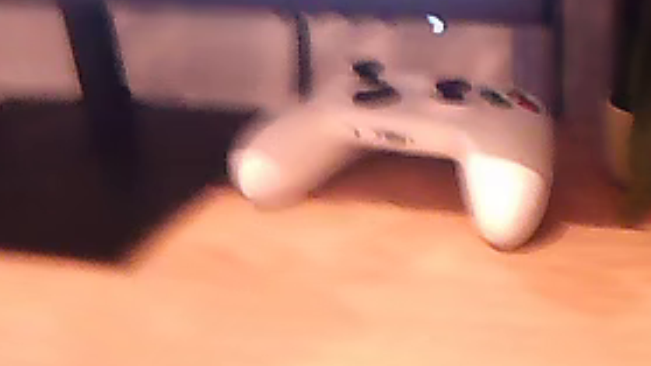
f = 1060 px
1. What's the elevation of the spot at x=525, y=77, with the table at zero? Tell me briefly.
It's 3.0cm up.
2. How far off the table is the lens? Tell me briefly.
The camera is at 22.7cm.
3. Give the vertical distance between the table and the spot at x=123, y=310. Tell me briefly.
Its height is 0.0cm.
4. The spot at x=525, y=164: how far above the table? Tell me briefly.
Its height is 3.6cm.
